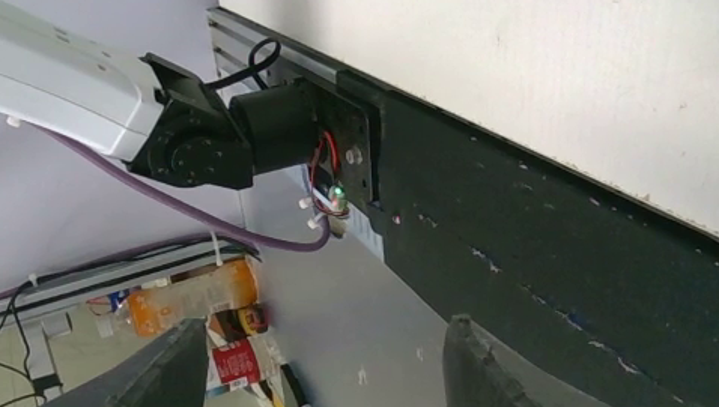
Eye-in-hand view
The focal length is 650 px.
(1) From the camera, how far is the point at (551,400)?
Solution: 92 mm or so.
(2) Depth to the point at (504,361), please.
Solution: The depth is 111 mm.
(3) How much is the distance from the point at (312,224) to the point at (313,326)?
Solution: Straight line: 155 mm.
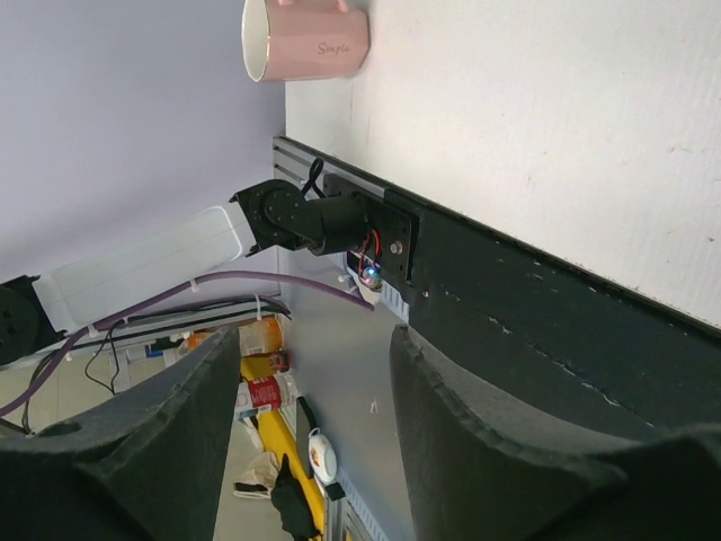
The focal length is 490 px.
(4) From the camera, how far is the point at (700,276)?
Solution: 258 mm or so.
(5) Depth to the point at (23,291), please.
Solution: The depth is 371 mm.
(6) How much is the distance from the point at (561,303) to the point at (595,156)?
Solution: Straight line: 98 mm.
